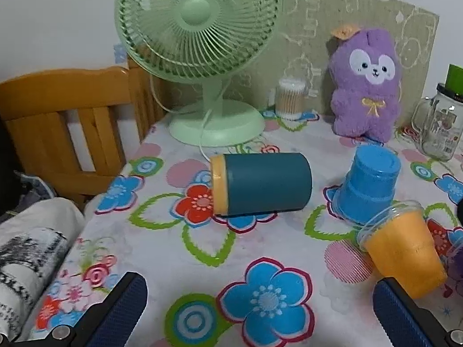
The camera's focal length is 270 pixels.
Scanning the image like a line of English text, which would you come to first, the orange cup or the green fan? the green fan
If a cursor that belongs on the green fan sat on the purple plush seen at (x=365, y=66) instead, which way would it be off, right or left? right
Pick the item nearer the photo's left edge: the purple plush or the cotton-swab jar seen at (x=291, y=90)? the cotton-swab jar
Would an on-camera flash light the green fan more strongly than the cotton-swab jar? yes
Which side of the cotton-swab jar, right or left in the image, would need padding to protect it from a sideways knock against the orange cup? right
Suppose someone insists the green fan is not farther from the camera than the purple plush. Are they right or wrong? right
